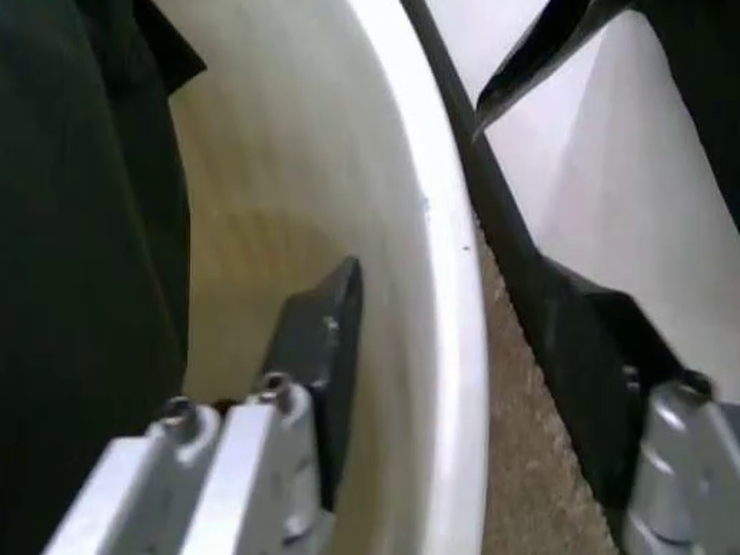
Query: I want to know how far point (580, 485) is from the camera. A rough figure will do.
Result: Its depth is about 34 cm.
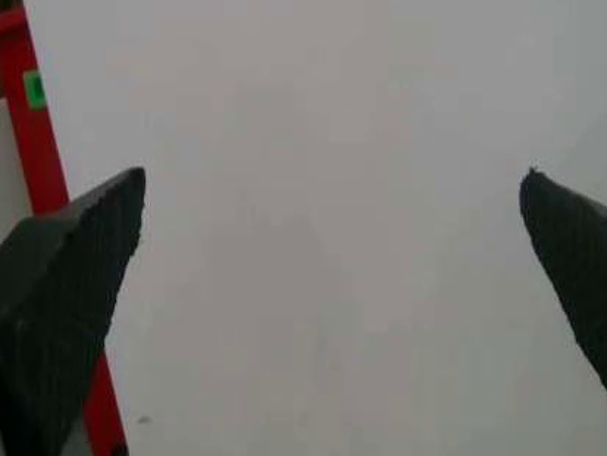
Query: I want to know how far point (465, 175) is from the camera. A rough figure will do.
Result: Its depth is about 48 cm.
